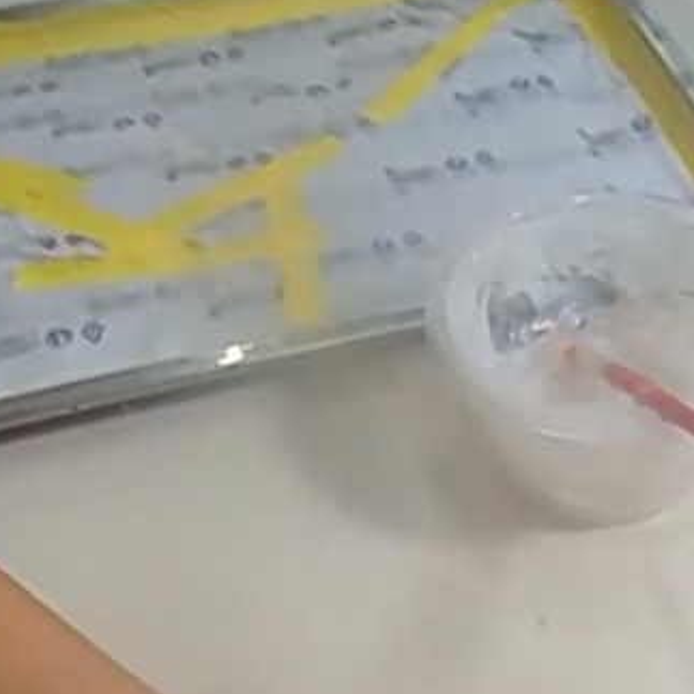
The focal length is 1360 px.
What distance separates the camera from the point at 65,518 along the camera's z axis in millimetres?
466

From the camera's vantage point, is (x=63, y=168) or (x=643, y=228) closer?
(x=643, y=228)

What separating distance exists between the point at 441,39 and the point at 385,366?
21.5cm

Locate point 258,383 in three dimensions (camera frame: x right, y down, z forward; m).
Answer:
(-0.031, 0.013, 0.491)

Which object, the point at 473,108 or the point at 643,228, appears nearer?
the point at 643,228

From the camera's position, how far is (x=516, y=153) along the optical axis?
22.90 inches

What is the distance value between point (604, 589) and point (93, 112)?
32.8cm

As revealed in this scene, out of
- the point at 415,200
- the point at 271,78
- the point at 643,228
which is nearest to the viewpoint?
the point at 643,228

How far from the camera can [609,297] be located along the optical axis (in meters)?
0.485

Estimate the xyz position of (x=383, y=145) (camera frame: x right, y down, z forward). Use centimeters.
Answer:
(1.6, -8.5, 59.6)

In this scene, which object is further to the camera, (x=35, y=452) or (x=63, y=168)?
(x=63, y=168)

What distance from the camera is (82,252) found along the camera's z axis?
1.821ft

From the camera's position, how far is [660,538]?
42.8 centimetres

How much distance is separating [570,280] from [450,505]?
9.2 cm

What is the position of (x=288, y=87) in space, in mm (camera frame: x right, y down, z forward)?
(-24, -114, 627)

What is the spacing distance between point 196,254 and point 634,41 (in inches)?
8.79

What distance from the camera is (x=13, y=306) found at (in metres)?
0.534

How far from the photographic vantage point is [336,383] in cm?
49.3

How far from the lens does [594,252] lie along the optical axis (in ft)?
1.554

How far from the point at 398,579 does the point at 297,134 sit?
236mm

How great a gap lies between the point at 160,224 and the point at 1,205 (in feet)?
0.218

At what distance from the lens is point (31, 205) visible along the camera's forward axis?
22.78 inches

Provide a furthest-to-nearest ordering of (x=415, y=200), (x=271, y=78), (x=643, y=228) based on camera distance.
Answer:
(x=271, y=78), (x=415, y=200), (x=643, y=228)
